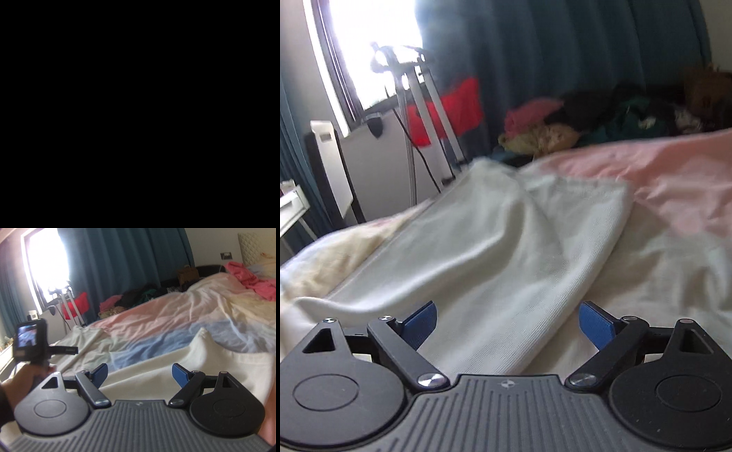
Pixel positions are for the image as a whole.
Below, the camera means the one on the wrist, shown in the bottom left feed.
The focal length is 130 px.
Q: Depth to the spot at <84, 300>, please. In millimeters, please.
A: 1190
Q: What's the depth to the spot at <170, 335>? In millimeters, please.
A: 382
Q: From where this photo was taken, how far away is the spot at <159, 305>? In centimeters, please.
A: 56.7
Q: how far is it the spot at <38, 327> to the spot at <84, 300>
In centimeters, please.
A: 113.4
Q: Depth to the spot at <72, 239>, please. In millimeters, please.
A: 1185
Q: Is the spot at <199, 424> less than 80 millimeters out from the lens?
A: yes
